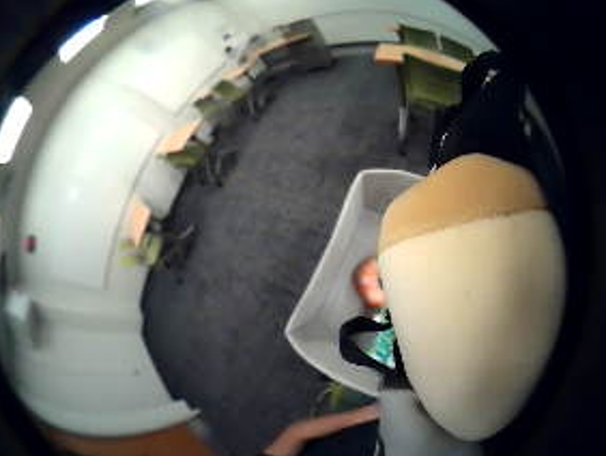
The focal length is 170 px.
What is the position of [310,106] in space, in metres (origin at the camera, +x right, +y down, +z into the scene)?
(0.153, -1.255, 1.533)

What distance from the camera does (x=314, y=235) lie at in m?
1.135

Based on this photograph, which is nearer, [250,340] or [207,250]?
[250,340]

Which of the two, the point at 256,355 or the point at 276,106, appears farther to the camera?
the point at 276,106

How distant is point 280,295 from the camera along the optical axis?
1081 millimetres

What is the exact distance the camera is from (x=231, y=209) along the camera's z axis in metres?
1.480

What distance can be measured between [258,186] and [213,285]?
99.7cm

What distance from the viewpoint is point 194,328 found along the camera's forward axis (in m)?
1.221

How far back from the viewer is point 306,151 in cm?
137.2

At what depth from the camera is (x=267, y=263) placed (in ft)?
3.893

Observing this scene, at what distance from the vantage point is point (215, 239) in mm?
1438

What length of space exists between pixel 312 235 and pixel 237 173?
3.525 ft

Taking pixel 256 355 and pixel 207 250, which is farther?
pixel 207 250

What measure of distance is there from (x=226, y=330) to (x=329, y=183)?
1393mm

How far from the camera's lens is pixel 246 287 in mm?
1184

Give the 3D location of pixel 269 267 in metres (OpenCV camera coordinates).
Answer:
(-0.230, 0.289, 1.172)

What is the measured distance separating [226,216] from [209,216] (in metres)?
0.271

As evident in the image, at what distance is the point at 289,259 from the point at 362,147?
3.229 ft

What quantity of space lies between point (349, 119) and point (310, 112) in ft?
1.398

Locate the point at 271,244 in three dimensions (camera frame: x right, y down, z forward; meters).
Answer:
(-0.225, 0.120, 1.223)

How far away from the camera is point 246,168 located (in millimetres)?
1576
